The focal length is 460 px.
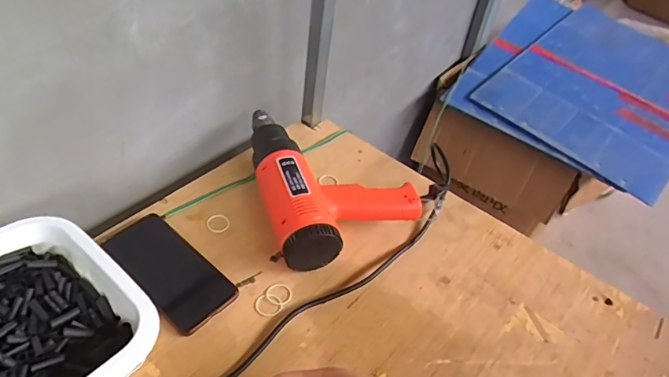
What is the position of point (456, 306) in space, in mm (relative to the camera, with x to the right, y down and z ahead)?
(143, 139, 543)

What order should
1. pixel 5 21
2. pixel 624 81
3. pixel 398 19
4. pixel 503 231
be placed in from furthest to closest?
pixel 624 81 → pixel 398 19 → pixel 503 231 → pixel 5 21

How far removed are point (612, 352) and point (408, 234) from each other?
26.3 centimetres

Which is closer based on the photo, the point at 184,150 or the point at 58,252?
the point at 58,252

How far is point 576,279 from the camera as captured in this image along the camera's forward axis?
0.602 m

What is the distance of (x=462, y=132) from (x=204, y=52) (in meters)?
0.894

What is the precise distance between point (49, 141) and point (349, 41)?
60.5 cm

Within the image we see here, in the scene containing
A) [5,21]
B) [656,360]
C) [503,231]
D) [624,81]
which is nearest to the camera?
[5,21]

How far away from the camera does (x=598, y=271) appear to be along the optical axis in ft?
5.561

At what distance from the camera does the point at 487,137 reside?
4.294ft

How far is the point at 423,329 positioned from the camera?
20.40 inches

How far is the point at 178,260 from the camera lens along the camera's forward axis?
0.534m

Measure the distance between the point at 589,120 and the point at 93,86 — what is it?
4.232ft

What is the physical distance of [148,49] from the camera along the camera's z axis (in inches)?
22.26

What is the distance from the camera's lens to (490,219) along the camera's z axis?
2.171ft

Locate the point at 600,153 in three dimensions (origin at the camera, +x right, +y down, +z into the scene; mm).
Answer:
(677, -90, 1190)

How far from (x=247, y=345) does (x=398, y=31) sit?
86.7 cm

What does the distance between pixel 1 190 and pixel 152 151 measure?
191 millimetres

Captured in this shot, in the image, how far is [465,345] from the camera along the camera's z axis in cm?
50.8

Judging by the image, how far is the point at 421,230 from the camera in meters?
0.622

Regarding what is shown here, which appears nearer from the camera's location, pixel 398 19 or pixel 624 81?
pixel 398 19

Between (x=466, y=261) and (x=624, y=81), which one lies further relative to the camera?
(x=624, y=81)

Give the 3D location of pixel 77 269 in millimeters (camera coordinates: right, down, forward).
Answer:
(-261, 82, 459)
